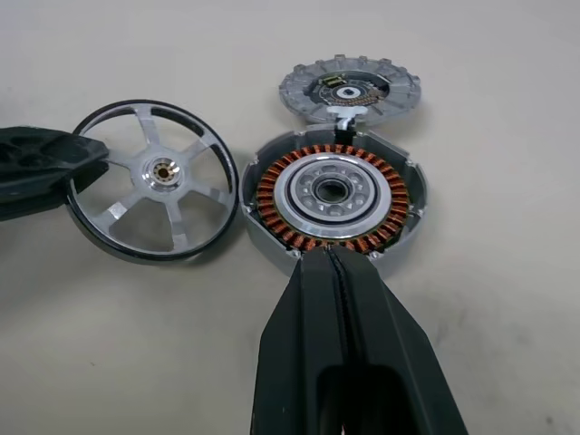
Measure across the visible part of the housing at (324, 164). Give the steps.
Actual size ≈ 8.8 cm
Endpoints: (248, 164), (419, 165)
Size in pixels = √((419 − 248)² + (165 − 164)²) = 171 px
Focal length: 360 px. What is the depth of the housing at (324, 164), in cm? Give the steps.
Depth = focal length × actual size / size in pixels = 360 × 8.8 / 171 = 18.5 cm
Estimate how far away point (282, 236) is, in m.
0.169
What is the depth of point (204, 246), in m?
0.179
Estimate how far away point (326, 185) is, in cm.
18.3
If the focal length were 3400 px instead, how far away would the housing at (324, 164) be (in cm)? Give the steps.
Depth = focal length × actual size / size in pixels = 3400 × 8.8 / 171 = 175.0 cm
